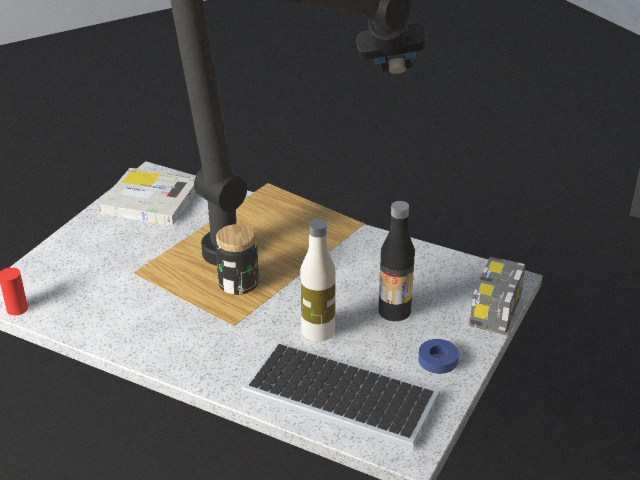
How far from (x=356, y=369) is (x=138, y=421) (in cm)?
98.3

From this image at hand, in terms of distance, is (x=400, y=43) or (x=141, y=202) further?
(x=141, y=202)

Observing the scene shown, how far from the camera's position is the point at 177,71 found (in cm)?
406.6

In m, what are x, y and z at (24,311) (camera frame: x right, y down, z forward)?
(-0.540, 0.131, 1.793)

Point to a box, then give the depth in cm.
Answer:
(149,196), 206.8 cm

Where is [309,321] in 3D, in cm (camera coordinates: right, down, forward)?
(-1.8, 14.2, 170.7)

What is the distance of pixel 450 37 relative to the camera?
170.84 inches

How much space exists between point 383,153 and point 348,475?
1.498m

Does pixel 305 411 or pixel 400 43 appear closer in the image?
pixel 305 411

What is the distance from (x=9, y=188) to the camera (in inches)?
131.18

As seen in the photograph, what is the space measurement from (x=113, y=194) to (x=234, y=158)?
1436 millimetres

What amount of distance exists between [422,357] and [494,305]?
0.536ft

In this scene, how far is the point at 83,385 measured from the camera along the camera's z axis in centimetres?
255.3

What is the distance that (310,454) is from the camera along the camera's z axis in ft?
7.739

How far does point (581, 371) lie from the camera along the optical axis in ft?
8.507

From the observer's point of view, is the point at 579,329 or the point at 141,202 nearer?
the point at 141,202

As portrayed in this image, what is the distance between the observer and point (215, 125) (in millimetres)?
1734

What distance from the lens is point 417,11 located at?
458.0 cm
